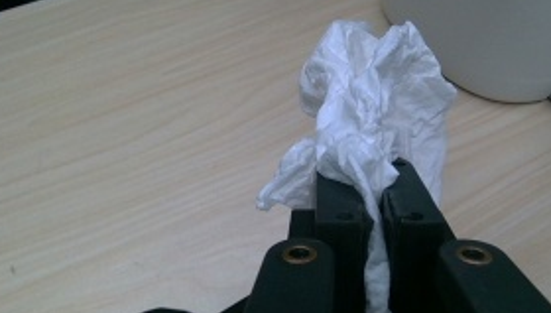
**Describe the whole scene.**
A black gripper holds a crumpled white tissue between its jaws above a light wood-grain surface. Part of a pale, rounded object is visible in the top right corner.

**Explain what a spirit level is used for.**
A spirit level is used to check whether a surface is perfectly horizontal or vertical.

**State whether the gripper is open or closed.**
The gripper is closed on something thin held between its jaws.

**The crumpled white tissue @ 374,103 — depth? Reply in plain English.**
Somewhere near 10.5 centimetres.

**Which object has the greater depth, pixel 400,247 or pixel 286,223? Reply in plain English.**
That would be pixel 286,223.

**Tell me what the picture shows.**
The picture shows a black gripper pinching a crumpled white tissue over a pale wooden surface.

